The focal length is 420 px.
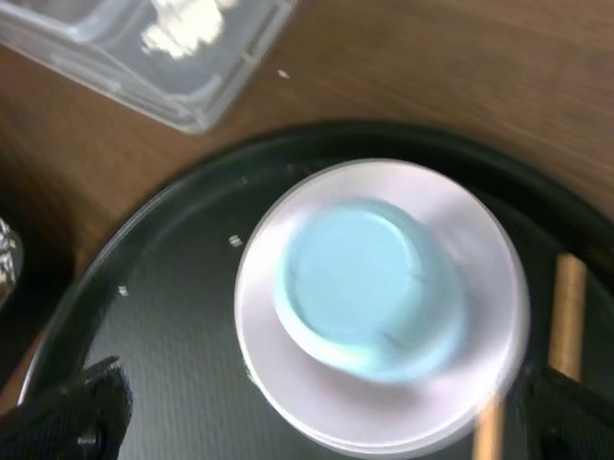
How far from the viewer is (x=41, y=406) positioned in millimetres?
70

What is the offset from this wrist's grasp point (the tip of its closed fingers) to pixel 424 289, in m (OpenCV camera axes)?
(0.035, -0.015, 0.038)

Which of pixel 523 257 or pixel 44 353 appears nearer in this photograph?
pixel 523 257

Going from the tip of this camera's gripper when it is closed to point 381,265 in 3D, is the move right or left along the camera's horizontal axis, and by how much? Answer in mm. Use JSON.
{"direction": "right", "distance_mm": 22}

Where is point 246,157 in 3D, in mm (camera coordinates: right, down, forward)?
(-37, -45, 258)

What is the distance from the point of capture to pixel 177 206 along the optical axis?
0.275 meters

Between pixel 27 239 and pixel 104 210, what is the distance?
2.07 inches

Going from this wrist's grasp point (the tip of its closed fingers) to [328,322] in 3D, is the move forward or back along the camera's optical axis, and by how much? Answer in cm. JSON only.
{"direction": "forward", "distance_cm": 4.2}

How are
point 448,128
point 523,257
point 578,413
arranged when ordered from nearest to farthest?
1. point 578,413
2. point 523,257
3. point 448,128

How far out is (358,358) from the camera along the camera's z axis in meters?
0.138

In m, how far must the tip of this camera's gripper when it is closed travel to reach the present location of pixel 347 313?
0.043

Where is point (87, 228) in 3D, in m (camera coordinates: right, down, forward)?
(-0.163, -0.001, 0.312)

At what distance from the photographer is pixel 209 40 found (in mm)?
301

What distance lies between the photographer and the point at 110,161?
0.324m

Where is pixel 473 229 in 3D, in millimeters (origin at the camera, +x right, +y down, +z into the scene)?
(68, 0, 166)

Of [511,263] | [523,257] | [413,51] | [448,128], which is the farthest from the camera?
[413,51]

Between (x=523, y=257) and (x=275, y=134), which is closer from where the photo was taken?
(x=523, y=257)

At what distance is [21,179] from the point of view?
35.6 cm

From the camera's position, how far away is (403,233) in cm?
13.6

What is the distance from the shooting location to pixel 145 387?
251 millimetres

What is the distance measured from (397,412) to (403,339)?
5.7cm

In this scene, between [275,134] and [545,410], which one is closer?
[545,410]

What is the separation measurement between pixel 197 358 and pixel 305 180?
12.2 cm

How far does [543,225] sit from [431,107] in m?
0.093

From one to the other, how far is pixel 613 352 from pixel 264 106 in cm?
24.0

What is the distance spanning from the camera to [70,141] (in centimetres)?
34.8

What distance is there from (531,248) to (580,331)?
0.042m
